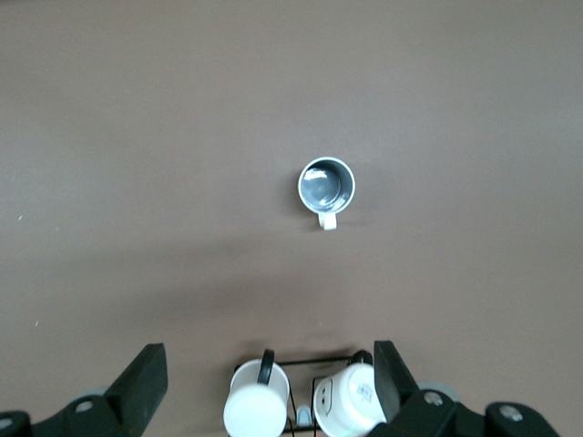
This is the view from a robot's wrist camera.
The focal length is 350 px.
Question: How much farther forward along the gripper's axis is the cup @ (256, 407) than the fingertips in millimeters? Spell it out.
Answer: two hundred eighty-two millimetres

Question: Where does the cup @ (256, 407) sit laterally compared with the fingertips in millimeters? Spell it out.
Answer: left: thirty-seven millimetres

Question: How far should the fingers shift up or down, in the wrist frame, to be in line with the cup @ (256, 407) in millimeters? Spell it out.
Answer: down: two hundred twenty-six millimetres

